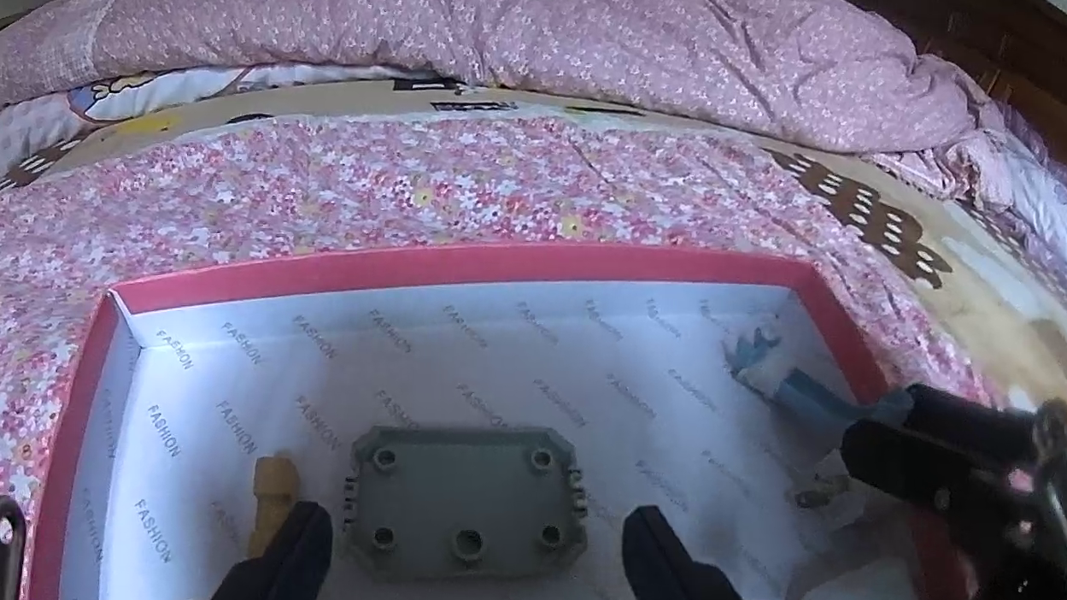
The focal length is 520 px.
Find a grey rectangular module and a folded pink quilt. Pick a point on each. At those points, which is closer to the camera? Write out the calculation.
Grey rectangular module: pixel (466, 514), depth ≈ 14.2 cm
Folded pink quilt: pixel (496, 14), depth ≈ 50.3 cm
Compare the depths: 14.2 < 50.3
Answer: grey rectangular module
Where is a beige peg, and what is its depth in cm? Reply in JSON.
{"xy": [274, 484], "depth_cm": 13.6}
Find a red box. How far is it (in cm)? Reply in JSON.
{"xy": [462, 261], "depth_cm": 17.3}
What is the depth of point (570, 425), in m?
0.169
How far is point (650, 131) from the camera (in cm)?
42.3
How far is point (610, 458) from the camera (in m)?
0.164
